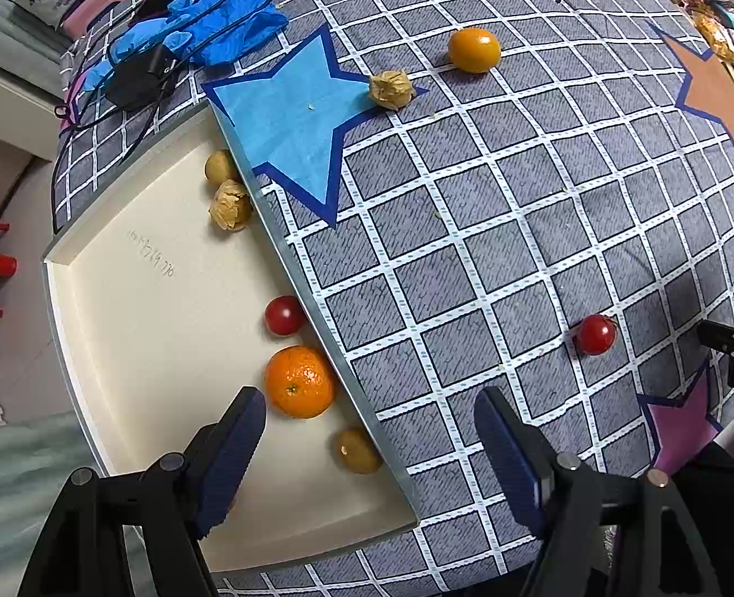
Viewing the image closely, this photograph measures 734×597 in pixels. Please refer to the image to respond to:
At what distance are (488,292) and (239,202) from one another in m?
0.145

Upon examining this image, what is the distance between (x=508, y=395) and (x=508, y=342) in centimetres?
2.9

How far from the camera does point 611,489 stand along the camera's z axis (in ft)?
0.188

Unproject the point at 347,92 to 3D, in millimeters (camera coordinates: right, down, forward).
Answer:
(-13, -135, 193)

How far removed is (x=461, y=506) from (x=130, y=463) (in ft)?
0.783

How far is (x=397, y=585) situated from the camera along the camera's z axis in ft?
0.543

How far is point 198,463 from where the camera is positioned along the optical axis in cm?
6.9

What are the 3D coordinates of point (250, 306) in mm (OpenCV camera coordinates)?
(-67, 4, 189)

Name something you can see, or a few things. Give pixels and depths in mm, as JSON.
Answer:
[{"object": "cherry tomato", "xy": [284, 314], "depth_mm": 172}, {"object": "orange mandarin", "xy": [299, 381], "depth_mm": 154}, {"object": "husked physalis", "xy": [390, 88], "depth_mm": 168}, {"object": "cream tray", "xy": [154, 346], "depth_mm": 197}, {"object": "brown-green fruit", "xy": [357, 450], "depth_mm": 159}, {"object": "yellow-orange fruit", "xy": [473, 50], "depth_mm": 160}]

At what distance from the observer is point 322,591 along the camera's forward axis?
0.567 ft

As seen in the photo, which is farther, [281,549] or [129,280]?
[129,280]

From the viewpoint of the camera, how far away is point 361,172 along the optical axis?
0.189 meters

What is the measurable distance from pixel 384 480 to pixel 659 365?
18.9 centimetres

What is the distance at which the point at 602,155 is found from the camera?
0.551 feet

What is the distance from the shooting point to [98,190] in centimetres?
18.3

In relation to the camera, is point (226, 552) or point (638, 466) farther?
point (226, 552)

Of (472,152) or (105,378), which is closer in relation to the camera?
(472,152)

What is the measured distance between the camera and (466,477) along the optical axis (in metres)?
0.170
